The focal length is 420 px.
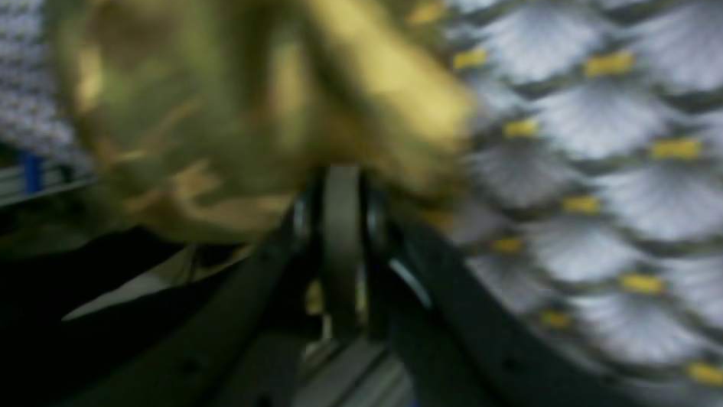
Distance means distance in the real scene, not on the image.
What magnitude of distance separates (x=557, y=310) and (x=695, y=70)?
0.076 metres

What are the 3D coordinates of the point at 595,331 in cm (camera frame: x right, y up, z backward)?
(7.3, -4.0, -12.9)

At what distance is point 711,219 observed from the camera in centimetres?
10.6

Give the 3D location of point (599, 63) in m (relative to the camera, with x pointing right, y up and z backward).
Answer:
(0.062, 0.036, -0.112)

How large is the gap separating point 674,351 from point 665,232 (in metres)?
0.036

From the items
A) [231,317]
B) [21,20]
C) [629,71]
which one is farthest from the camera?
[21,20]

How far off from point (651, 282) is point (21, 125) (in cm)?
45.5

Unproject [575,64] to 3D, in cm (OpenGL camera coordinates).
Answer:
(5.8, 3.7, -11.5)

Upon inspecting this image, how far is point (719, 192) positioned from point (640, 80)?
0.111ft

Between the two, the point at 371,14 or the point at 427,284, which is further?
the point at 371,14

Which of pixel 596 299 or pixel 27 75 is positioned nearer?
pixel 596 299

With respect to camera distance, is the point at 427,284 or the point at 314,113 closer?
the point at 427,284

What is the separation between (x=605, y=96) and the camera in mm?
113

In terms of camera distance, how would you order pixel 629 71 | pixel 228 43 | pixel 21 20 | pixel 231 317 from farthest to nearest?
pixel 21 20 > pixel 228 43 > pixel 629 71 > pixel 231 317

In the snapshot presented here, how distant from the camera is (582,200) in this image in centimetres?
12.2

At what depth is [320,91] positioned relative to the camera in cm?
14.6

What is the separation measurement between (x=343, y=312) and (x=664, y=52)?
99 millimetres

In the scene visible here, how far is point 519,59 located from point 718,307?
0.280 ft

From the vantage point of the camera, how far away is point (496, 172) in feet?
0.441

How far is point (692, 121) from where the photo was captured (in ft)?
0.341

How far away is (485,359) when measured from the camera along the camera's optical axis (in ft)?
0.193

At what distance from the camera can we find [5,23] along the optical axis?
311 mm

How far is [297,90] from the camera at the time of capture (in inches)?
5.81
